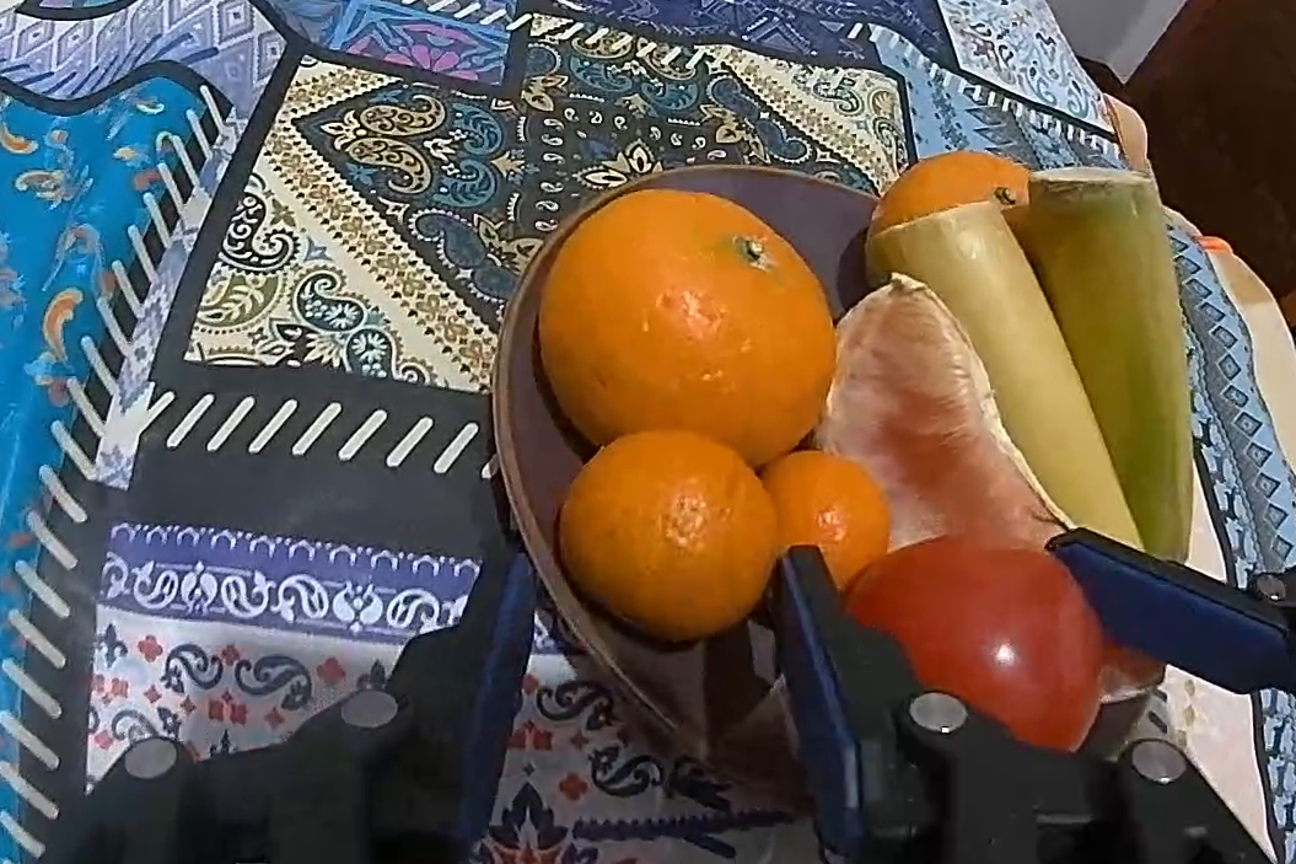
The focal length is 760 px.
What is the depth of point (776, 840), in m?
0.134
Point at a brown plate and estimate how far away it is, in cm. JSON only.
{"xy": [700, 696], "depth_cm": 12.7}
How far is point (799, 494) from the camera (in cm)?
13.9
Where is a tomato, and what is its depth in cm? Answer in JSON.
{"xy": [1000, 628], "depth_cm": 10.2}
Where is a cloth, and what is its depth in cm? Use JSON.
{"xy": [100, 262], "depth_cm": 13.5}
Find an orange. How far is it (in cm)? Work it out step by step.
Position in the image: (666, 524)
Edges: (625, 622), (715, 441)
Size in pixels = √((715 − 625)² + (622 − 441)²) = 202 px
True size ≈ 3.4 cm
Depth = focal length × true size ÷ size in pixels = 760 × 3.4 ÷ 202 = 12.8 cm
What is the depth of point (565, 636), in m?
0.142
